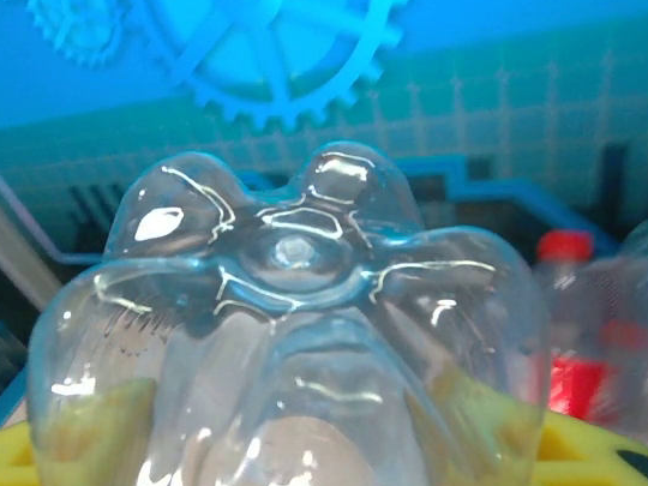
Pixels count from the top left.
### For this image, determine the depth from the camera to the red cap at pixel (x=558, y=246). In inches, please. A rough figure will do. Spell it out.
twelve inches

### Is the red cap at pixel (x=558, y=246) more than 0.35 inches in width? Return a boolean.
true

